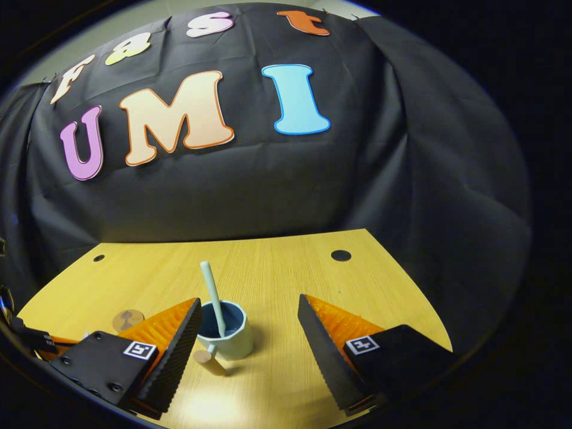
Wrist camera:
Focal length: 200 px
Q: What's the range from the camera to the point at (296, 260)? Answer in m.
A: 0.477m
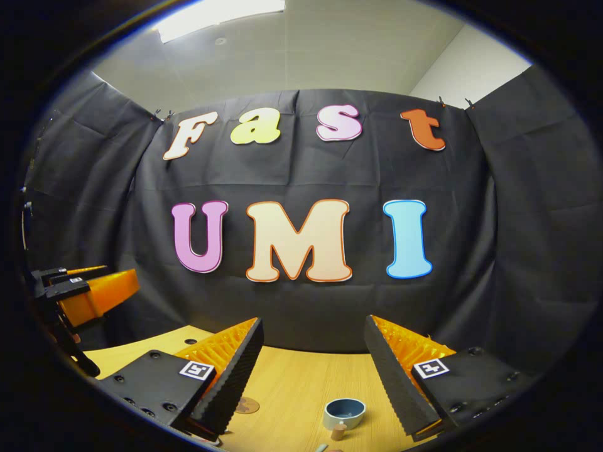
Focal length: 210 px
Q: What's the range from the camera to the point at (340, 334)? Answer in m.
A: 0.605m
